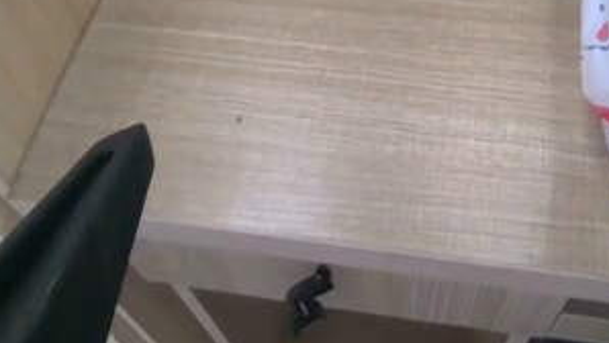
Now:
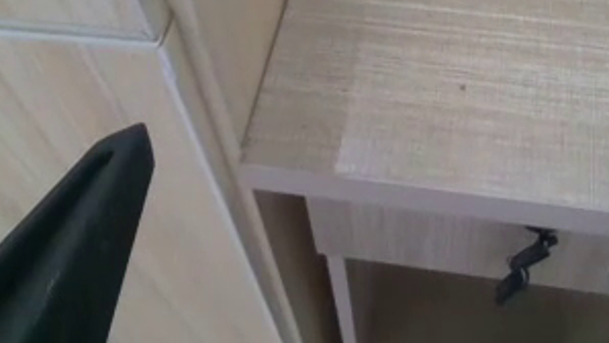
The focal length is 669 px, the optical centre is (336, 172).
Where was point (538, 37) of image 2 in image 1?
[325, 66]
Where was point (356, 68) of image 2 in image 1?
[138, 100]
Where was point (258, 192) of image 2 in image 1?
hidden
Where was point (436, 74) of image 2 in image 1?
[215, 105]
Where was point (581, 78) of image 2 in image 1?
[359, 108]
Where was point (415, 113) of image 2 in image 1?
[186, 146]
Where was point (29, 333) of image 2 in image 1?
on the gripper
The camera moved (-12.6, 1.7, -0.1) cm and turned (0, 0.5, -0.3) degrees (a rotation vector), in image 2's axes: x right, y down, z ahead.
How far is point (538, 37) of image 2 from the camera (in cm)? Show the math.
Match in image 1: (325, 66)
Lens distortion: small
Corrected for the turn = (325, 66) rotated by (0, -0.5, 0.3) degrees = (320, 66)
Shift in x = 320 - 538 = -218 px
Pixels from centre = 320 - 336 = -16 px
Depth = (focal length · move right - pixels from centre · move ahead) / shift = (669 · (-12.6) - (-16) · (-0.1)) / (-218) = (-8429.4 - 1.6) / (-218) = -8431 / (-218) = 38.7 cm
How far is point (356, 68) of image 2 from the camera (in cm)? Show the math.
Match in image 1: (138, 100)
Lens distortion: small
Corrected for the turn = (138, 100) rotated by (0, -0.5, 0.3) degrees = (132, 99)
Shift in x = 132 - 356 = -224 px
Pixels from centre = 132 - 336 = -204 px
Depth = (focal length · move right - pixels from centre · move ahead) / shift = (669 · (-12.6) - (-204) · (-0.1)) / (-224) = (-8429.4 - 20.4) / (-224) = -8449.8 / (-224) = 37.7 cm
